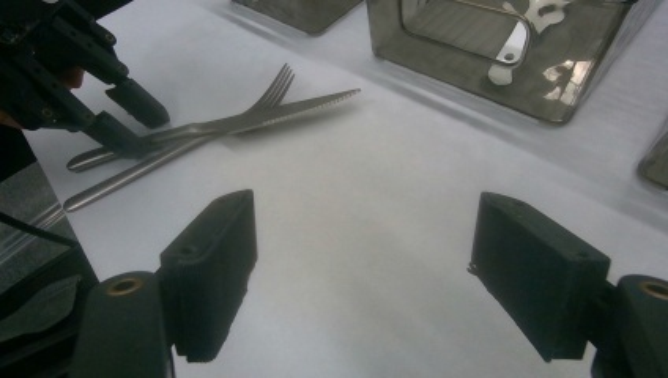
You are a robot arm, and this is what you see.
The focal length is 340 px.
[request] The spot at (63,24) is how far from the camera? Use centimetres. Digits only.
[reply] 21.5
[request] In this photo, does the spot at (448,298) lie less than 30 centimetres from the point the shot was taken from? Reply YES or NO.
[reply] YES
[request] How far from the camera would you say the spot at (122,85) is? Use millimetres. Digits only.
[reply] 246
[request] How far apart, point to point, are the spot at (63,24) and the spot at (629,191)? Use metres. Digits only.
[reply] 0.343
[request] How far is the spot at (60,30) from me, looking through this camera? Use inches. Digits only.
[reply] 8.4
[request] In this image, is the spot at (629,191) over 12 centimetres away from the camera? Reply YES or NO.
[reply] YES
